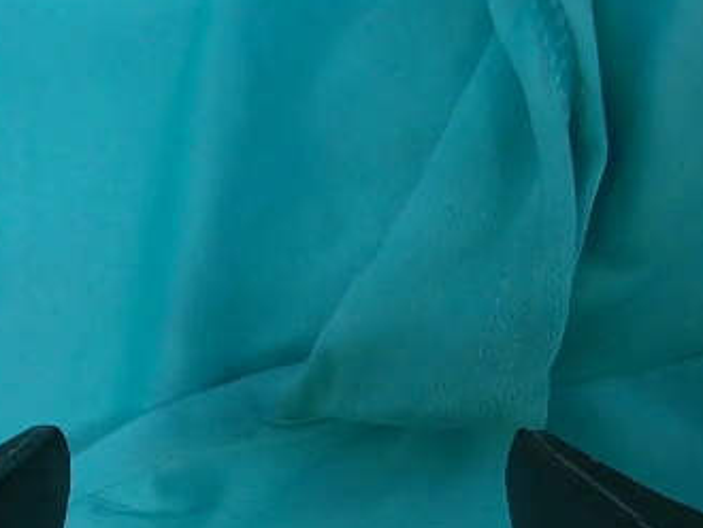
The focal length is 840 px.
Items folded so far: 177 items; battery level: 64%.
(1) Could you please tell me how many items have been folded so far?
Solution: So far, 177 items have been folded.
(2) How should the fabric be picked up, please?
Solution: Gently pinch a raised fold.
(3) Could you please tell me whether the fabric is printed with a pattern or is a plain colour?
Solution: The fabric is a plain colour, with no printed pattern on it.
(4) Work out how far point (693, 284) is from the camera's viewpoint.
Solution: Maybe 172 mm.
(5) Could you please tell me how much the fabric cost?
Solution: Sorry, I can't tell its price from a photo.
